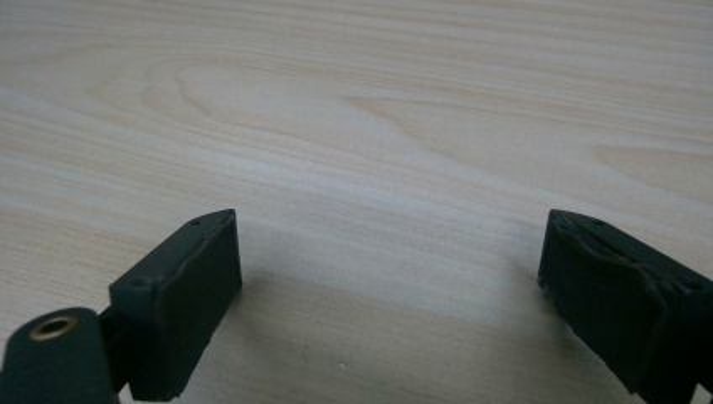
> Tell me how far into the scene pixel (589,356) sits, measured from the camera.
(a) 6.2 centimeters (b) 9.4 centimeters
b
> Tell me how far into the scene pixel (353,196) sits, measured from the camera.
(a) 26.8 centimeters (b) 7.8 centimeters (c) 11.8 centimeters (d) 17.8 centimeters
c
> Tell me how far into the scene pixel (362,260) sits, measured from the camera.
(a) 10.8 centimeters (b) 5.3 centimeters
a
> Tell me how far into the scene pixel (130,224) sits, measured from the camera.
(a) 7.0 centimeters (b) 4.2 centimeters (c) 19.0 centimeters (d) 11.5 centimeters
d
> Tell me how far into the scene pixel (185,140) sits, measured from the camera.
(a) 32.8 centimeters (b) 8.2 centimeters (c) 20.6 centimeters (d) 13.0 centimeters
d
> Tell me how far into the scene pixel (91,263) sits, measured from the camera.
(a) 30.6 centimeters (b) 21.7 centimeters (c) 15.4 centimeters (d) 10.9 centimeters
d
